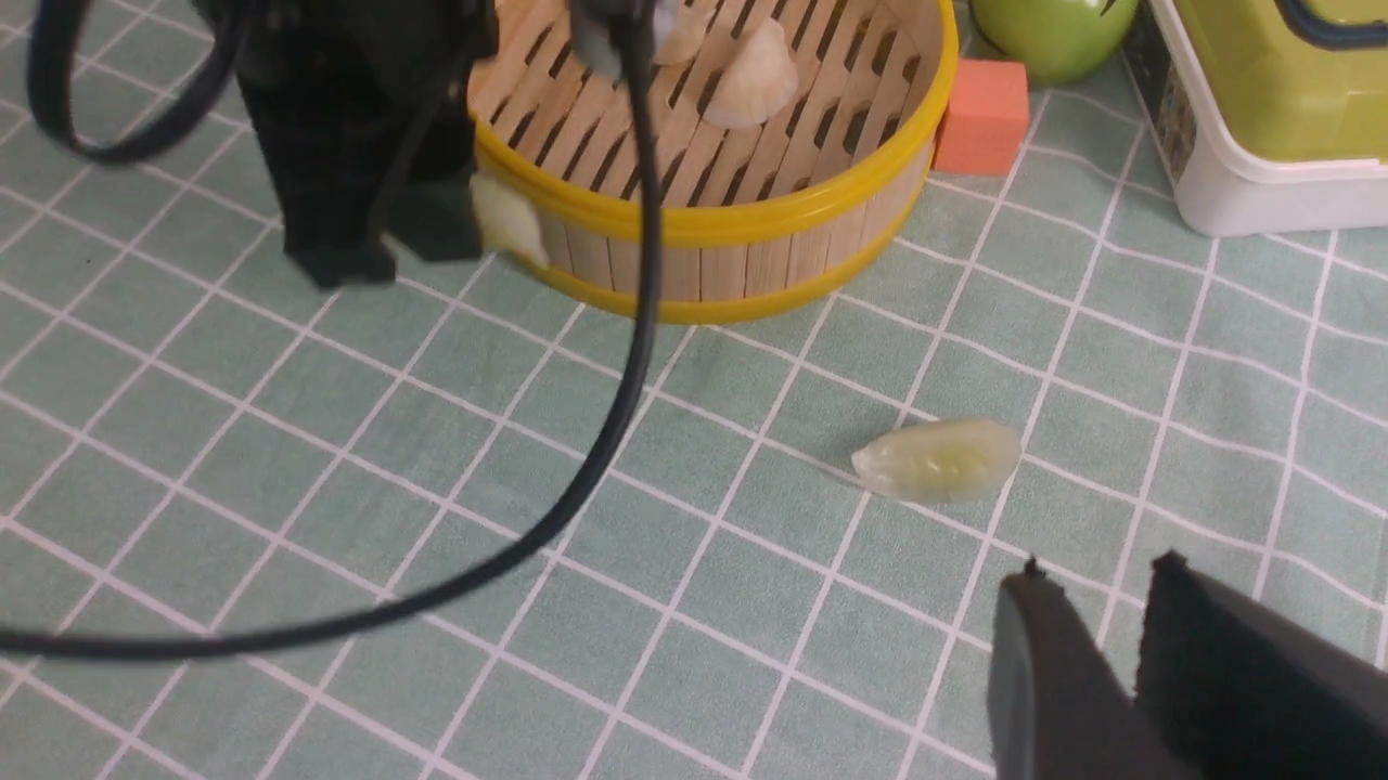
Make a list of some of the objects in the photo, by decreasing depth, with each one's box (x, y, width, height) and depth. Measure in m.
orange block: [934, 58, 95, 118], 0.442 m
beige cone-shaped piece: [703, 20, 96, 110], 0.439 m
green and white container: [1123, 0, 265, 236], 0.392 m
round yellow wooden basket: [468, 0, 491, 324], 0.373 m
beige cone-shaped piece: [852, 417, 169, 88], 0.368 m

